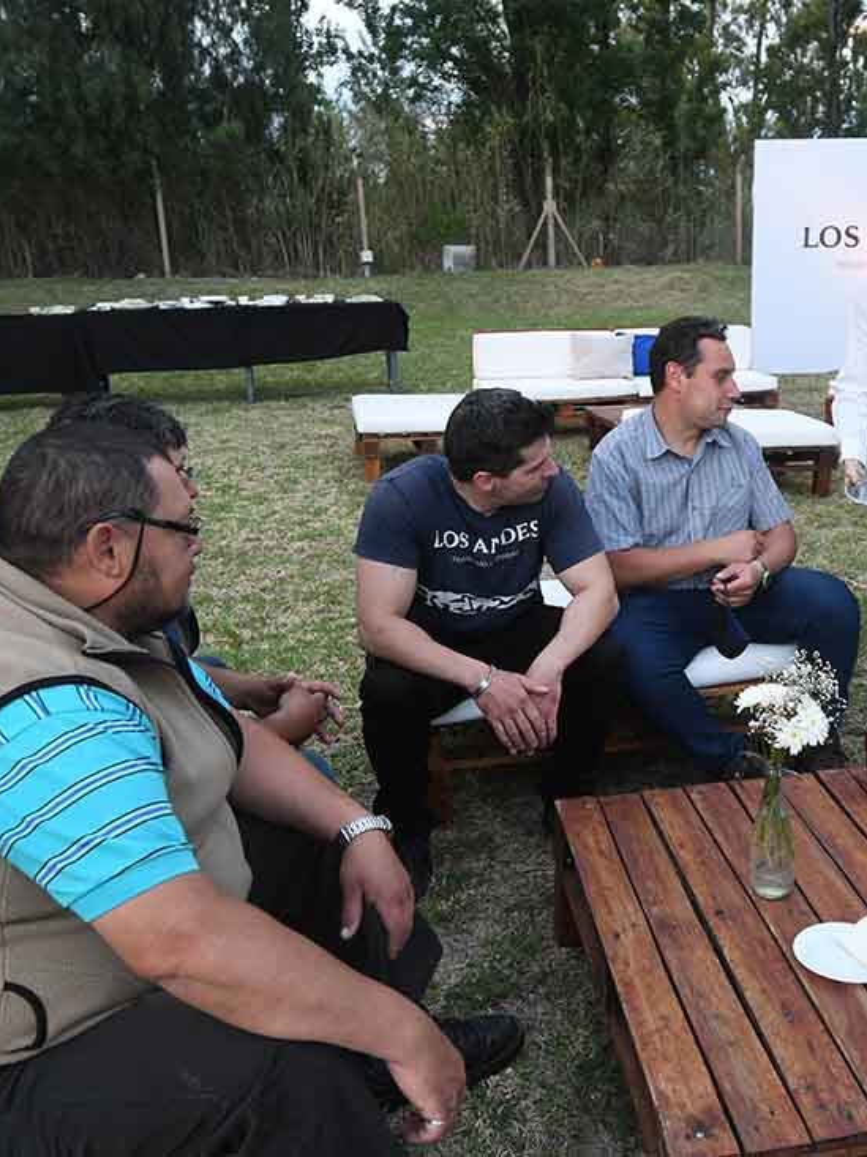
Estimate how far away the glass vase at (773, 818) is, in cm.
218.2
